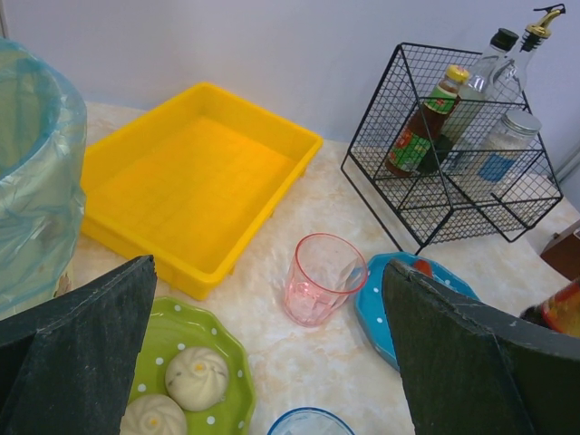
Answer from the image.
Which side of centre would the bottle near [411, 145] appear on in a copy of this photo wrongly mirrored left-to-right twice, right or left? right
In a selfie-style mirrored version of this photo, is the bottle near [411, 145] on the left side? yes
